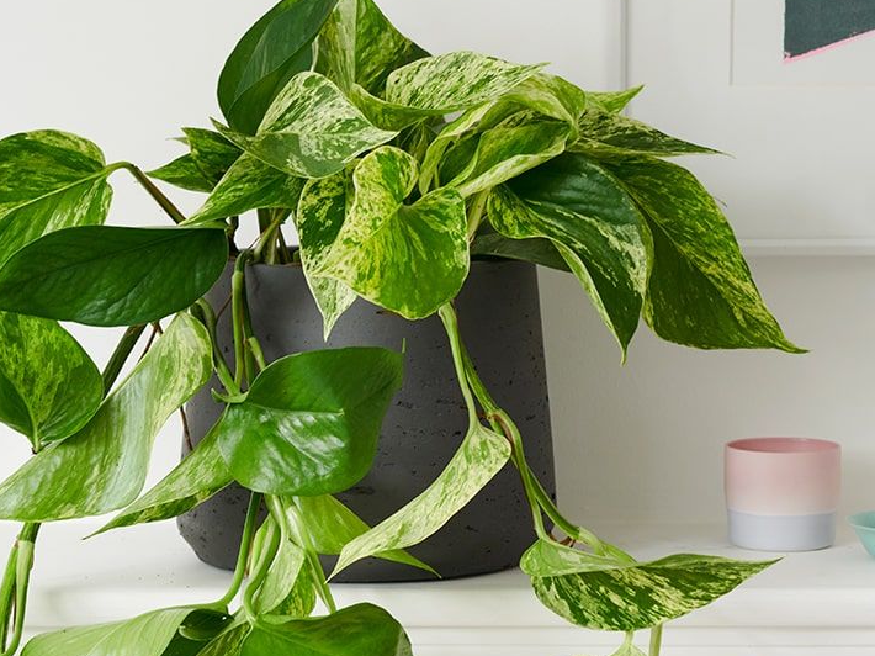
### How wide is the gray concrete pot at pixel (x=409, y=414), so I know how far to open the claw?
a: 110 millimeters b: 190 millimeters
b

### What's the z-distance of the gray concrete pot at pixel (x=409, y=414) from the camera?
a: 1002 millimeters b: 515 millimeters c: 265 millimeters
a

